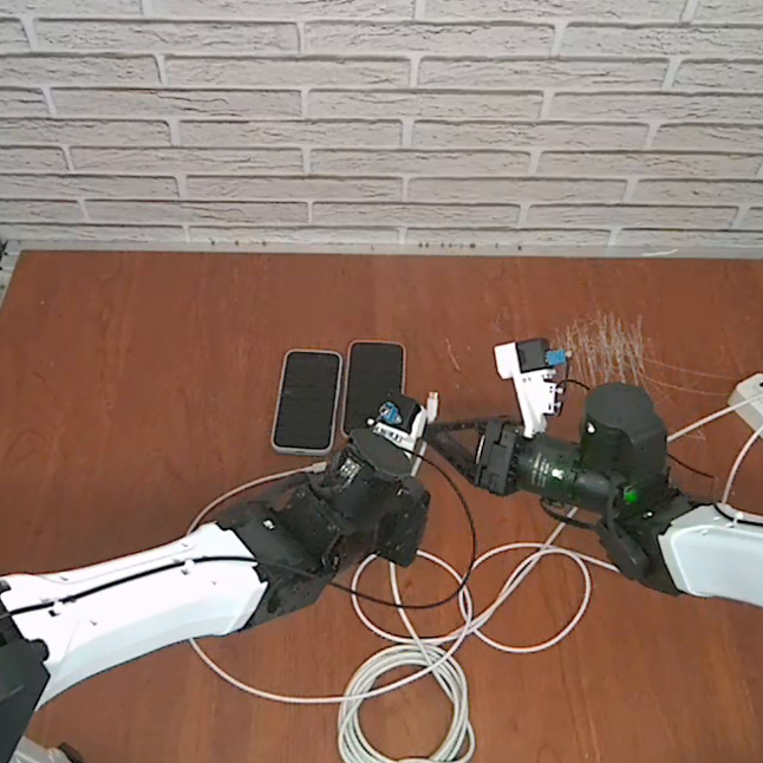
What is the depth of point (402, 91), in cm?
106.7
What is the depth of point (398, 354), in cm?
110.7
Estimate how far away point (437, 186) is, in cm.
117.6
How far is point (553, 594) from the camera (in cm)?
91.6
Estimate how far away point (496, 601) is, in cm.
90.2
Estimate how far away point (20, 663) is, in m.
0.44
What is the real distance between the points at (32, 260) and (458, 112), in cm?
63.4
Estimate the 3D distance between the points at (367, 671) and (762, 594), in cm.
40.7
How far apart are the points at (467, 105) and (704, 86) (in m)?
0.29
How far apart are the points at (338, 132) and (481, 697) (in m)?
0.69
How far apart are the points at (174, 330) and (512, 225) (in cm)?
50.3
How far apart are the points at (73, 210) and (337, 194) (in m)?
0.38
